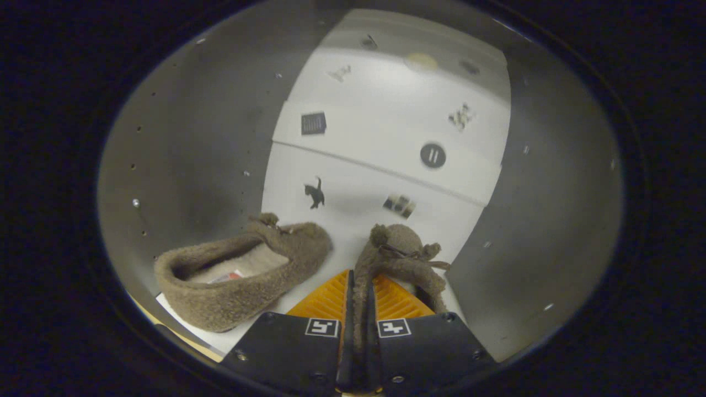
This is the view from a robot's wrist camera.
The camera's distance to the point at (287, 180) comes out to 25.0 centimetres.
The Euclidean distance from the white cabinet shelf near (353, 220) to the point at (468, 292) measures 21.5 centimetres.
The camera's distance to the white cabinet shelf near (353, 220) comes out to 26.0 centimetres.
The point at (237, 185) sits 19.5 centimetres from the camera.
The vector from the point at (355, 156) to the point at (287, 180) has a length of 10.7 centimetres.
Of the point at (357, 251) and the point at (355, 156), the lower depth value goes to the point at (355, 156).
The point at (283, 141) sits 23.4 centimetres from the camera.
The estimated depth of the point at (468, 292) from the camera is 19.6 centimetres.
